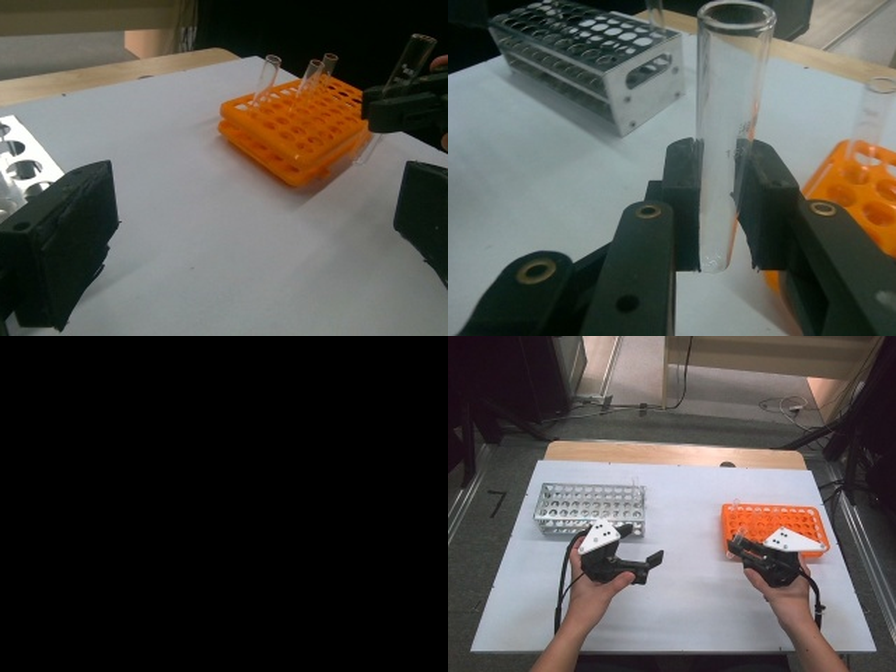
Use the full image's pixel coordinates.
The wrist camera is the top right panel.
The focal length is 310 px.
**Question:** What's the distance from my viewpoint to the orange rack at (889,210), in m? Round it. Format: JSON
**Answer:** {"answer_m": 0.17}

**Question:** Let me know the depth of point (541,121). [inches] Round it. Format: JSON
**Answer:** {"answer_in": 14}

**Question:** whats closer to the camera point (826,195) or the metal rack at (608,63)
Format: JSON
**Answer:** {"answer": "point (826,195)"}

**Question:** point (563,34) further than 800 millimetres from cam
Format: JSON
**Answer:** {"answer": false}

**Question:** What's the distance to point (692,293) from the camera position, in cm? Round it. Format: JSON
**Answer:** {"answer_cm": 20}

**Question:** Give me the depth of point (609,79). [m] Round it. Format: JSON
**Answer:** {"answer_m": 0.28}

